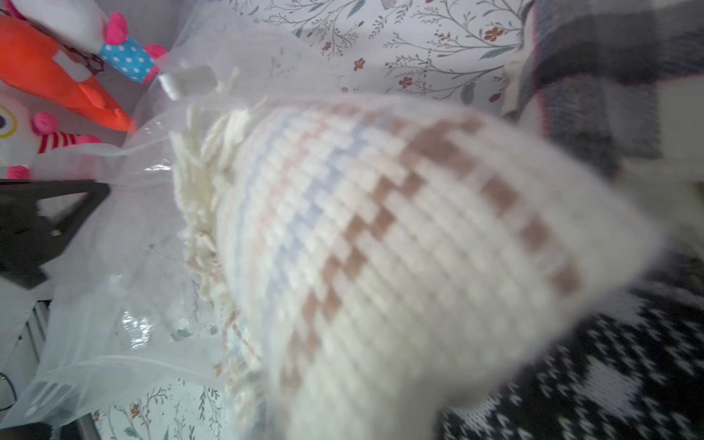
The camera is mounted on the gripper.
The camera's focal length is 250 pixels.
How far back from the lens is the surface at 122,24? Tell me briefly. Roughly 17.5 inches.
nearer the camera? the surface at 77,94 or the surface at 613,414
Answer in a sentence. The surface at 613,414 is closer to the camera.
Compute the depth of the surface at 383,82 in camera coordinates. Answer in a sentence. That's 11.4 inches.
Looking at this photo, is the surface at 491,102 or the surface at 617,371 farther from where the picture was taken? Answer in a sentence. The surface at 491,102 is more distant.
Give me the depth of the surface at 331,374. Answer in a sentence. It's roughly 2.5 inches from the lens.
How far does the surface at 122,24 sit from the surface at 613,414? Answer in a sentence. That's roughly 29.5 inches.
What is the true 3D distance from the surface at 491,102 to the surface at 617,371? Tell me briefly. Straight line: 8.1 inches.
